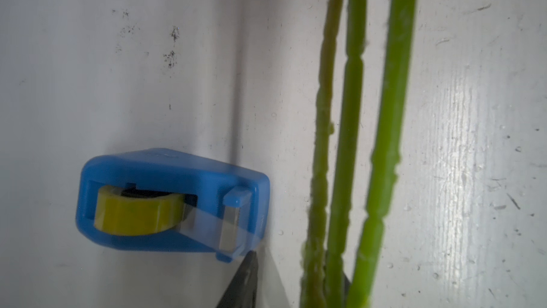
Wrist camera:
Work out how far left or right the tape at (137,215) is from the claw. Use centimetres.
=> For the tape at (137,215): 8 centimetres left.
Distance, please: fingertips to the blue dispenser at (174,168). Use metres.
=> I'd put it at 0.09 metres.
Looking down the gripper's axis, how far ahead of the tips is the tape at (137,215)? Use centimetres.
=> Something like 2 centimetres.
